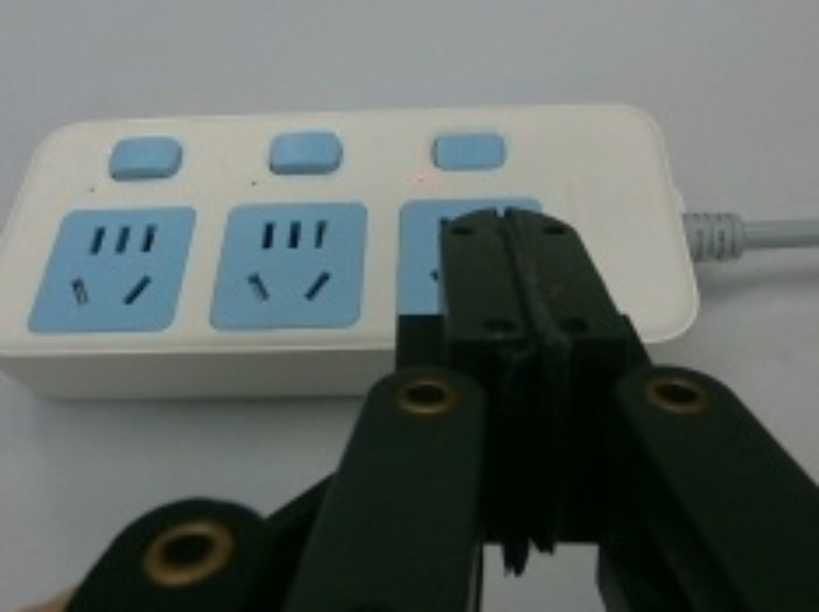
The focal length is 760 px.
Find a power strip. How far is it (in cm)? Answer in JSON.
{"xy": [215, 257], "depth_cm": 17.9}
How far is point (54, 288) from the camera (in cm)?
17.7
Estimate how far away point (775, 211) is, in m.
0.218
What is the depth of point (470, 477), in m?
0.062
